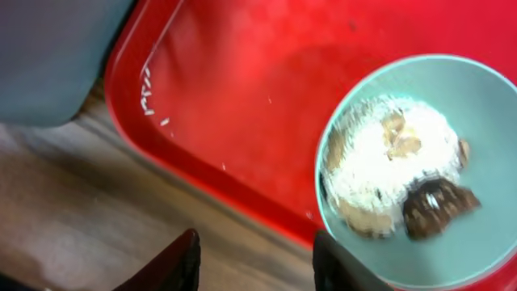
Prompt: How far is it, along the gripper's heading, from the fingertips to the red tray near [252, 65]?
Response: 11.1 centimeters

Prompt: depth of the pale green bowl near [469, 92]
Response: 16.2 centimeters

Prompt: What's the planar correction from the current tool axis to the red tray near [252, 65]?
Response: left: 0.3 centimeters, up: 4.7 centimeters

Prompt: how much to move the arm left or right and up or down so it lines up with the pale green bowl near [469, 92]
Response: right: 13.3 centimeters, up: 3.4 centimeters

